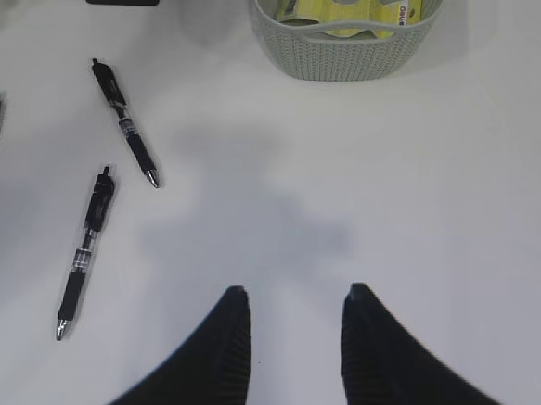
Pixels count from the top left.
Is the basket located at (x=308, y=54) on the left or right of the gripper as seen in the photo?
=> right
Which way and how far, on each of its three axes, should the hand travel to reach the yellow waste paper located at (x=403, y=12) (cm)? Number only. Use signs: + is right and up and forward.
=> (+11.1, +5.8, +36.4)
Project the fingertip-to-basket located at (x=308, y=54) vector onto the approach axis: how long is it (cm)? Number only.
=> 29.3
